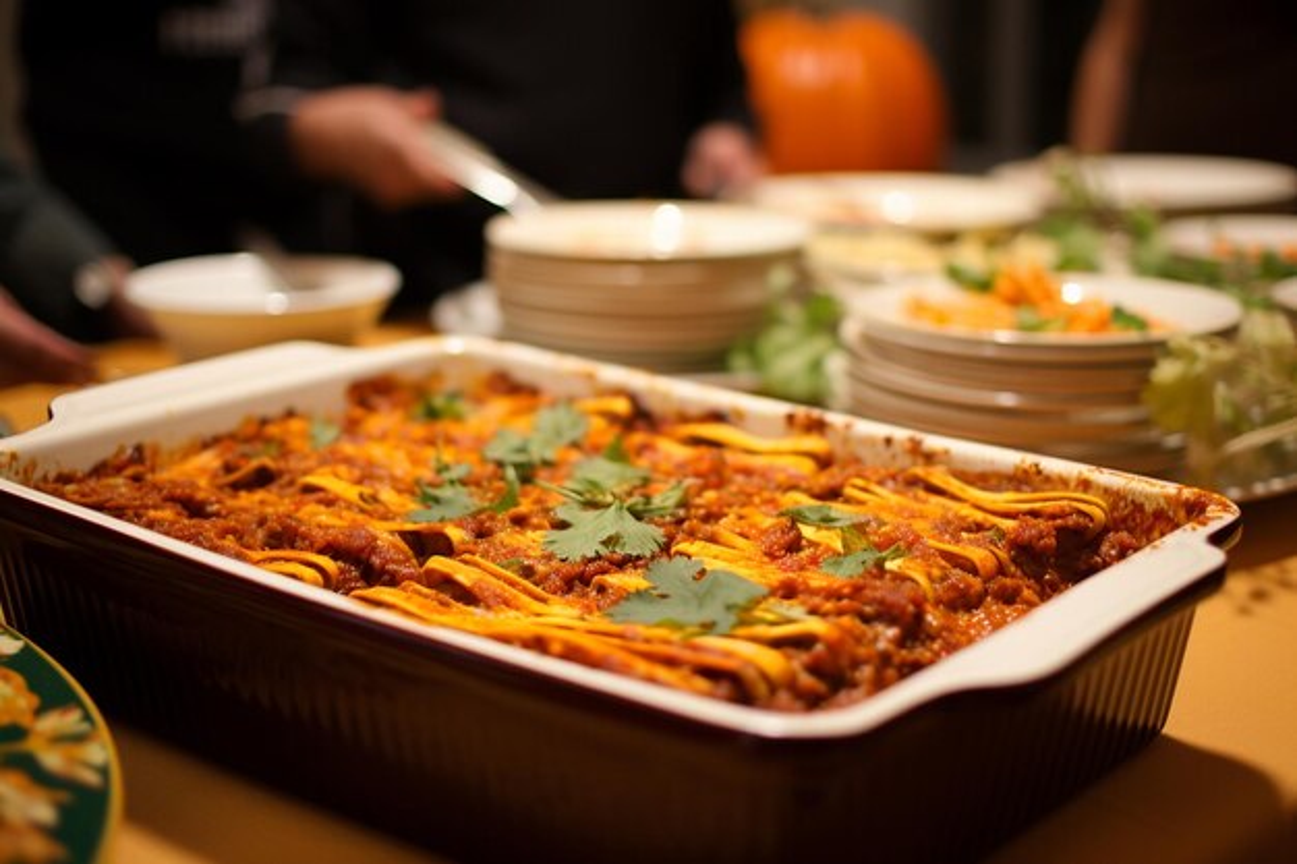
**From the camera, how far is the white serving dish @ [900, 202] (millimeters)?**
about 1481 mm

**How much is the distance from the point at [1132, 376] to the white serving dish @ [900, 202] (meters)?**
about 0.501 m

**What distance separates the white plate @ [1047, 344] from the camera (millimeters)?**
about 995 mm

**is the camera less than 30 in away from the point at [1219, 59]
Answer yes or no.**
no

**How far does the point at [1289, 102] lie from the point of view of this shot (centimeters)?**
about 196.8 cm

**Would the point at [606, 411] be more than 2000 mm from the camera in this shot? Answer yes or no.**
no

